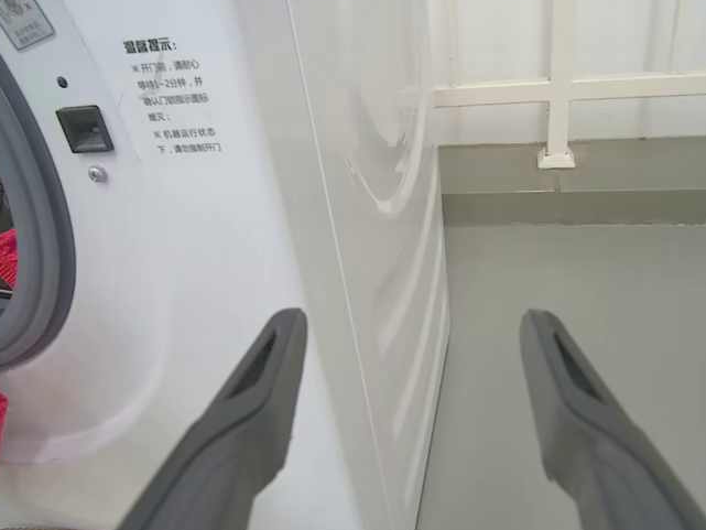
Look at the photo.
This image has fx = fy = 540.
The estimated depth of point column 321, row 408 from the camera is 30.4 cm.
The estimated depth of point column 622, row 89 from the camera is 104.3 cm.
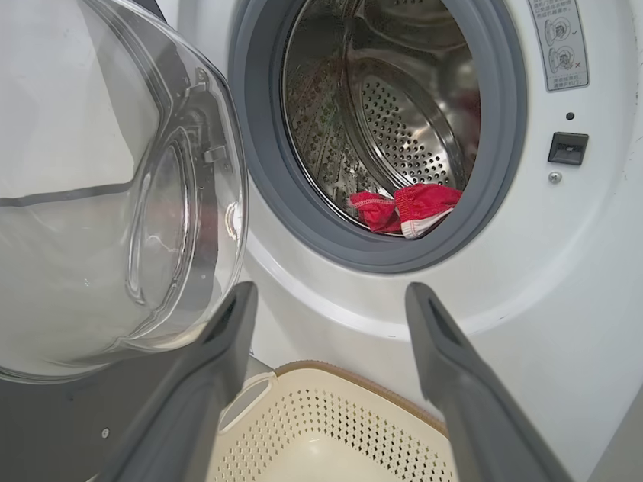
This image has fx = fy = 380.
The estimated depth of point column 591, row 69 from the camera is 24.3 cm.
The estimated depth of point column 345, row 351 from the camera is 51.4 cm.
